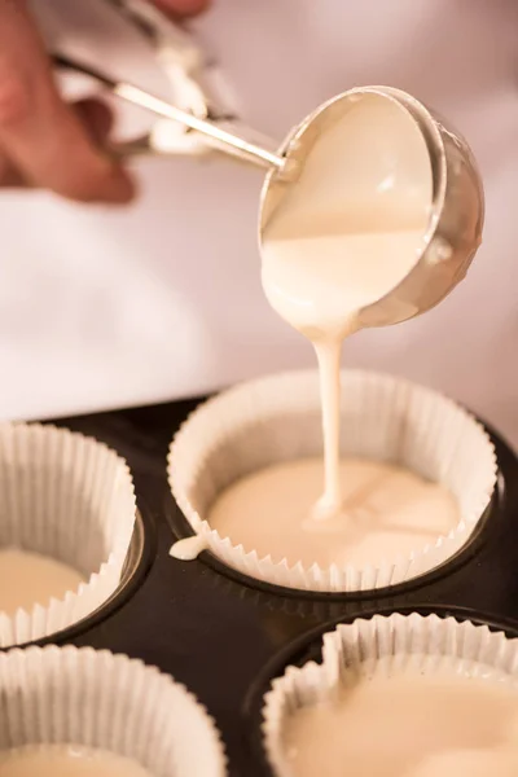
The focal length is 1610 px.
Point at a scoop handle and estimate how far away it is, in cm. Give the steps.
Location: (176, 115)
Opposite edges: (52, 58), (282, 165)
Span in the image = √((282 - 52)² + (165 - 58)²) = 254 px
Actual span ≈ 5.4 cm
Depth = focal length · actual span / span in the image = 1610 · 5.4 / 254 = 34.2 cm
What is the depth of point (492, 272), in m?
0.455
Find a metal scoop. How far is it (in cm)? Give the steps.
Location: (290, 162)
Opposite edges: (53, 57), (477, 244)
Span in the image = √((477 - 53)² + (244 - 57)²) = 463 px
Actual span ≈ 9.4 cm
Depth = focal length · actual span / span in the image = 1610 · 9.4 / 463 = 32.7 cm
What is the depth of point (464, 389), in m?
0.466
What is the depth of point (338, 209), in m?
0.355
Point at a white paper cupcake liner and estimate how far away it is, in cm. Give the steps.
Location: (298, 435)
Opposite edges: (168, 461), (495, 464)
Span in the image = √((495 - 168)² + (464 - 461)²) = 327 px
Actual span ≈ 8.1 cm
Depth = focal length · actual span / span in the image = 1610 · 8.1 / 327 = 39.9 cm
